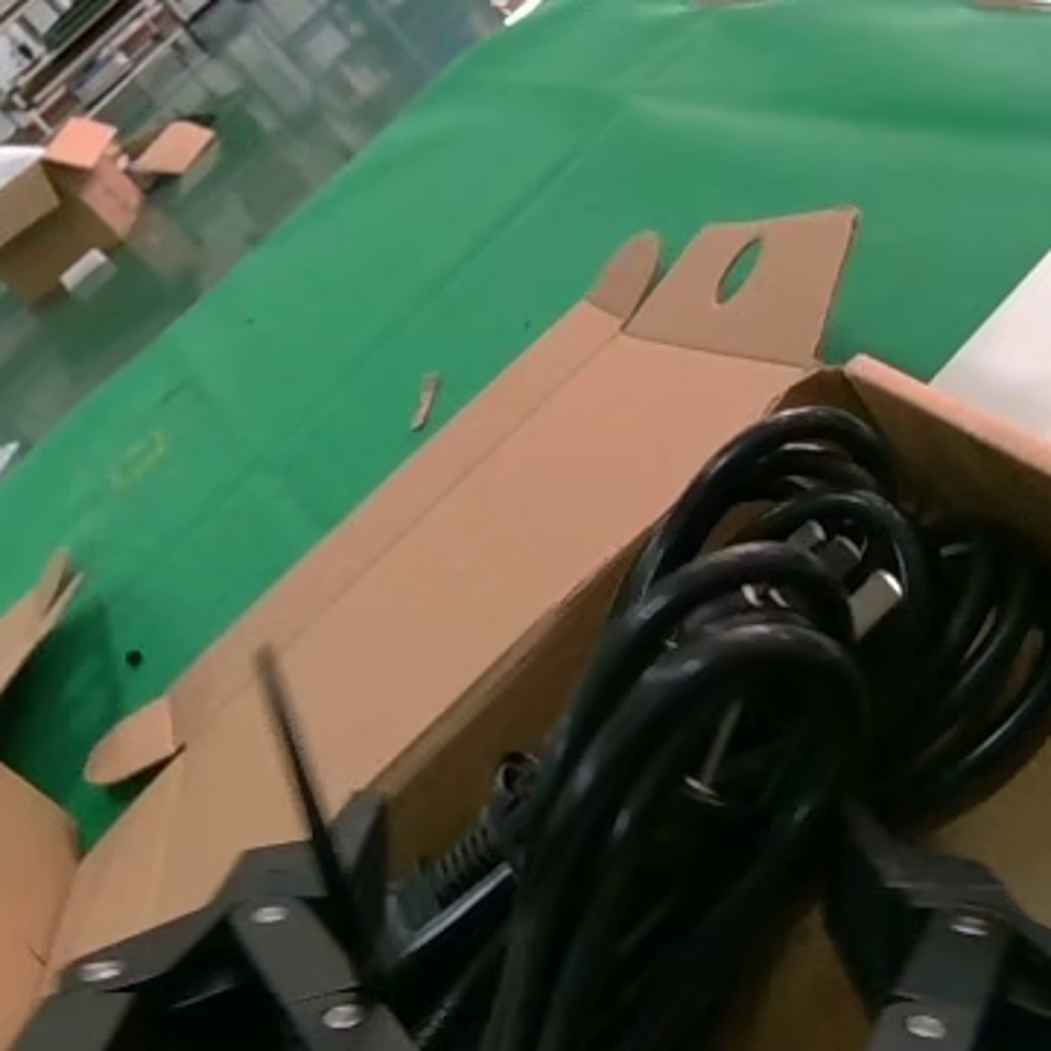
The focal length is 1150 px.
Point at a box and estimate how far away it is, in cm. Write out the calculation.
Pixel: (74, 202)
Edge pixels: (19, 173), (87, 252)
Span in the image = √((87 - 19)² + (252 - 173)²) = 104 px
Physical span ≈ 35.5 cm
Distance = focal length × physical span / span in the image = 1150 × 35.5 / 104 = 392.5 cm
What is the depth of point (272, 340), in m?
0.679
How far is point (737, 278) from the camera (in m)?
0.369
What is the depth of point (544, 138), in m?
0.645
